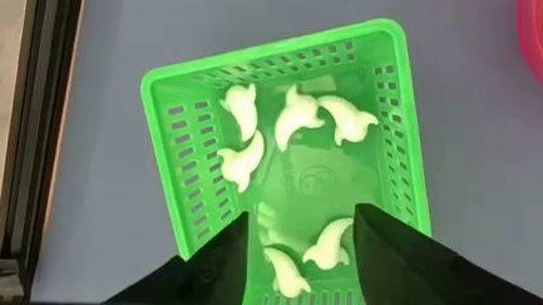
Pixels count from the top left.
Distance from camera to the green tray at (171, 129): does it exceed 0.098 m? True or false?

true

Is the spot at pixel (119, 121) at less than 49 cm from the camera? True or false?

true

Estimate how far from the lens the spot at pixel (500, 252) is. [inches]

8.6 in

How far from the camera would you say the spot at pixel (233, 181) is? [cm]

22.9 cm

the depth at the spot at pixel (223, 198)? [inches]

8.9 in

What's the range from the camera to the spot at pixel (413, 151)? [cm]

16.0 cm

